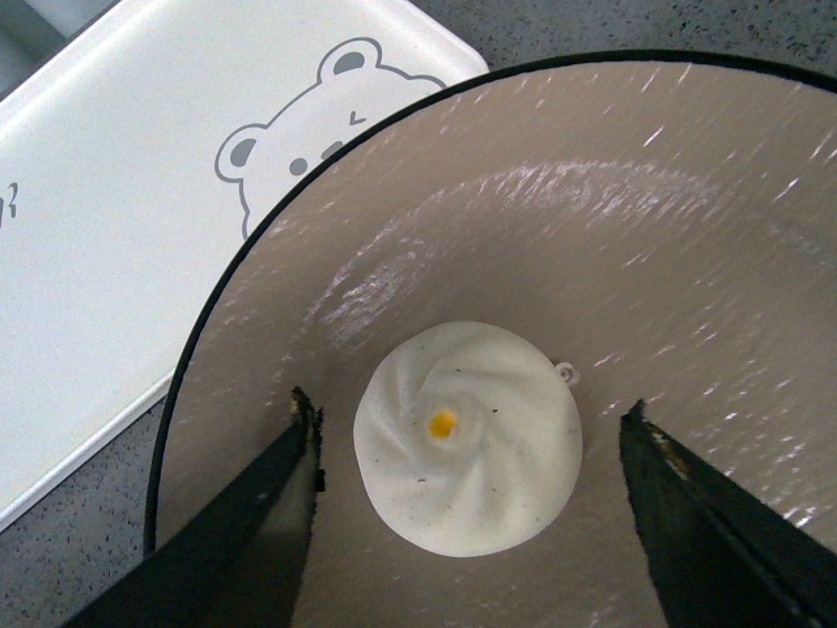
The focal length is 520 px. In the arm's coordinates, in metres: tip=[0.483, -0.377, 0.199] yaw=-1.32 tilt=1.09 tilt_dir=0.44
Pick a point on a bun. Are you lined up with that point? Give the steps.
Bun: pixel (468, 440)
Going straight down, the gripper lands at: (484, 457)
Error right in the image ≈ -0.003 m
Error up in the image ≈ 0.004 m
Image right, in the arm's axes = (cos(yaw), sin(yaw)) = (cos(-1.32), sin(-1.32)) = (0.248, -0.969)
Image up, in the arm's axes = (-sin(yaw), cos(yaw)) = (0.969, 0.248)
Move = error right × image right + error up × image up = -0.003 × (0.248, -0.969) + 0.004 × (0.969, 0.248) = (0.003, 0.004) m
Goal = tip + move = (0.483, -0.377) + (0.003, 0.004) = (0.486, -0.373) m
Length of the move = √(0.003² + 0.004²) = 0.005 m
Lined up (within 0.02 m)? 0.005 < 0.02, so yes
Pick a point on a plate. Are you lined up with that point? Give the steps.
Plate: pixel (654, 236)
Going straight down, the gripper lands at: (484, 457)
Error right in the image ≈ 0.049 m
Error up in the image ≈ 0.062 m
Image right, in the arm's axes = (cos(yaw), sin(yaw)) = (cos(-1.32), sin(-1.32)) = (0.248, -0.969)
Image up, in the arm's axes = (-sin(yaw), cos(yaw)) = (0.969, 0.248)
Move = error right × image right + error up × image up = 0.049 × (0.248, -0.969) + 0.062 × (0.969, 0.248) = (0.072, -0.032) m
Goal = tip + move = (0.483, -0.377) + (0.072, -0.032) = (0.555, -0.409) m
Length of the move = √(0.072² + (-0.032)²) = 0.079 m
Lined up (within 0.02 m)? 0.079 ≥ 0.02, so no
